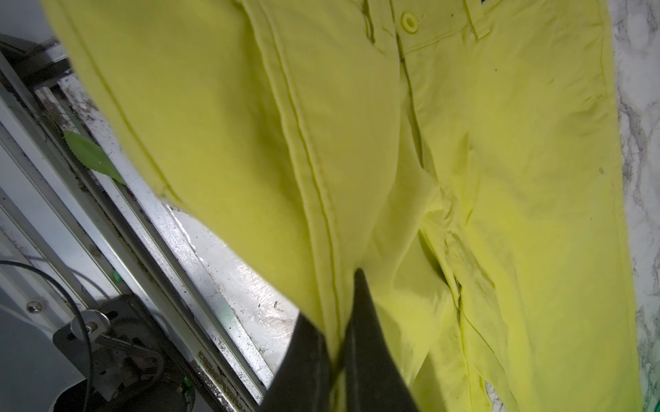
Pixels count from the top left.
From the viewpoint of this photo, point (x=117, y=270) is 0.202 m away.
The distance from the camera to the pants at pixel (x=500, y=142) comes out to 0.196 m.
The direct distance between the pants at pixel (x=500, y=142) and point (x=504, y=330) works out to 0.185 m.
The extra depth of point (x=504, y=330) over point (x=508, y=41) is 0.066 m.
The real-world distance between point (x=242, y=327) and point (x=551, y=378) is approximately 0.372 m.
